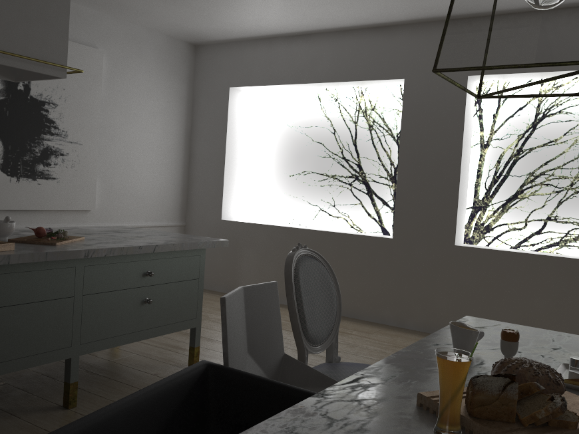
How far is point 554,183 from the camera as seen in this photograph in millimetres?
4456

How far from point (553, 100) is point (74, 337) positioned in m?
3.74

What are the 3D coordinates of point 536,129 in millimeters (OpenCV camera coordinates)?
(1871, -666, 4517)

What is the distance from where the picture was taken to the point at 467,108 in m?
4.43

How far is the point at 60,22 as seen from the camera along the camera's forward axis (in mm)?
2685

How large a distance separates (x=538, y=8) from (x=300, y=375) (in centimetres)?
126

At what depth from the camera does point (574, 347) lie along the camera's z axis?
194cm

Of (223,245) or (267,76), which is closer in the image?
(223,245)

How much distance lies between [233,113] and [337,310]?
144 inches

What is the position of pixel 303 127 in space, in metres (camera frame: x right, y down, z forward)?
(0.14, -0.85, 5.61)

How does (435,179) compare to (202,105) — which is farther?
(202,105)

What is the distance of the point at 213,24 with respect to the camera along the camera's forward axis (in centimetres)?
497

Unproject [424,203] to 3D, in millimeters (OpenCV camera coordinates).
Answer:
(1039, -108, 4562)

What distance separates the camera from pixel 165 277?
303cm

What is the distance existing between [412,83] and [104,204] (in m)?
2.72

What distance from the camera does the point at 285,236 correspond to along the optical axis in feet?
17.2

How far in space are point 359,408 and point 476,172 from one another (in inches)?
150

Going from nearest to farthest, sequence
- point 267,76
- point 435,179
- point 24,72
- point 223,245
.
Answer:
point 24,72 → point 223,245 → point 435,179 → point 267,76

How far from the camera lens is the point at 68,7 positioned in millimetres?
2714

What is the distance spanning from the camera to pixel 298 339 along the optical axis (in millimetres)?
2079

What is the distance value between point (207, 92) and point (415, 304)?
2806 mm

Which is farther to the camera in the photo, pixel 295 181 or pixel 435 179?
pixel 295 181

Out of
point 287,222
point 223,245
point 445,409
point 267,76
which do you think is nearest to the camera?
point 445,409
